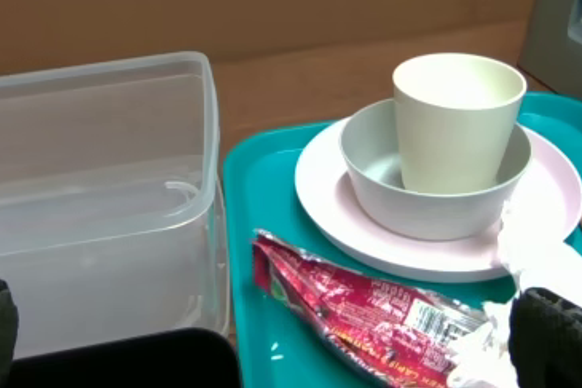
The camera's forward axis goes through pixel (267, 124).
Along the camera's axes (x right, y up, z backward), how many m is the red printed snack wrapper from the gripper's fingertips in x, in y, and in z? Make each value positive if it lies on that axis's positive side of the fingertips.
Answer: (0.063, -0.066, -0.164)
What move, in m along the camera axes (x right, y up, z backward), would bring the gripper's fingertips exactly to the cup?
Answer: (0.126, 0.056, -0.235)
